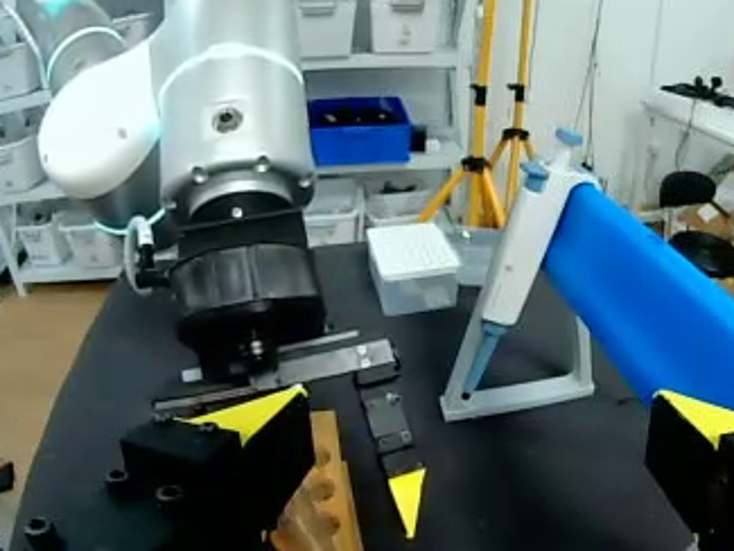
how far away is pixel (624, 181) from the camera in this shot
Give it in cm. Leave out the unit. 259.3
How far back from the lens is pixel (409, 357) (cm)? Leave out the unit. 55.1
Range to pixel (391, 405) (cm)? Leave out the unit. 24.4
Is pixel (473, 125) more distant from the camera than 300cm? no
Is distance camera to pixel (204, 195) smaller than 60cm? yes
